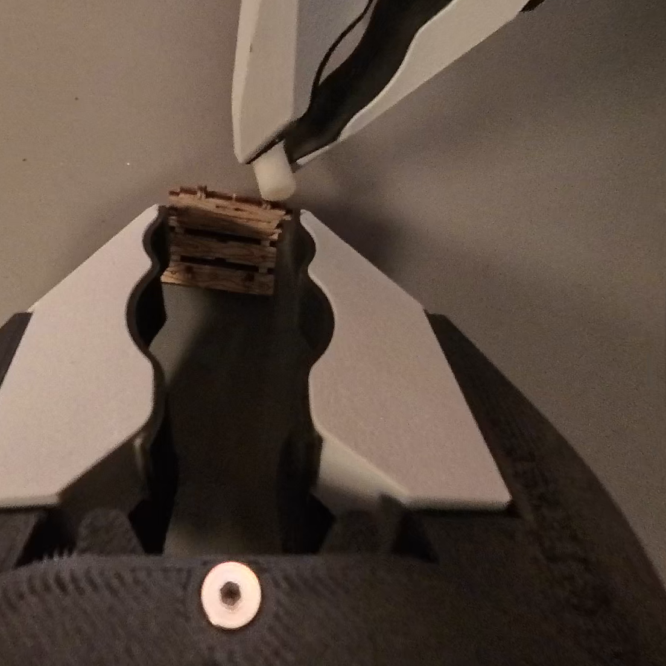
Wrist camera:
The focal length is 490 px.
Prompt: Distance from the surface at (523, 175) to the white stick at (273, 177) (cm)? Reply in plain English.
Response: 11.0 centimetres or so.

Prompt: How far does the surface at (155, 147) lie from the point of view of this shot (cm)? Reply in plain English.
Response: The depth is 14.5 centimetres.

Prompt: How far does the surface at (338, 275) sit from the surface at (426, 557) (cm)? Reply in plain English.
Response: Roughly 5.6 centimetres in a straight line.

Prompt: What's the depth to the surface at (523, 175) (cm)? Reply in plain English.
Response: Close to 19.1 centimetres.

